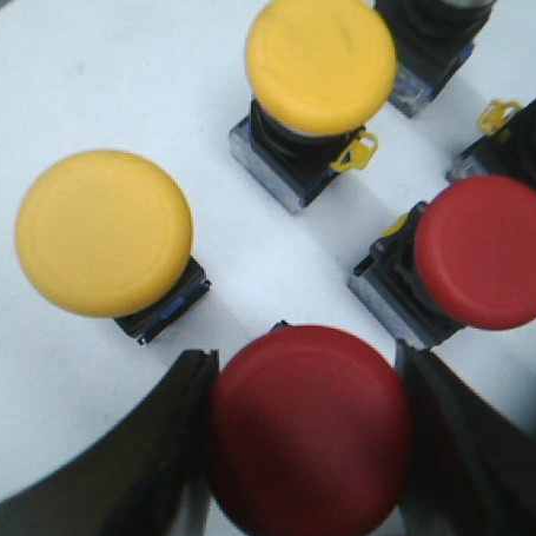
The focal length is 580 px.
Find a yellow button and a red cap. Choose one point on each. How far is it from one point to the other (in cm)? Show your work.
Yellow button: pixel (105, 220), depth ≈ 12.9 cm
Red cap: pixel (309, 417), depth ≈ 10.3 cm
Offset across the image ≈ 5.8 cm
Depth offset = 12.9 − 10.3 = 2.6 cm
Total distance = √(offset across the image² + depth offset²) = √(5.8² + 2.6²) = 6.4 cm
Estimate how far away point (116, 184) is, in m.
0.130
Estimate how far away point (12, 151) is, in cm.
20.5
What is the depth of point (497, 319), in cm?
14.0
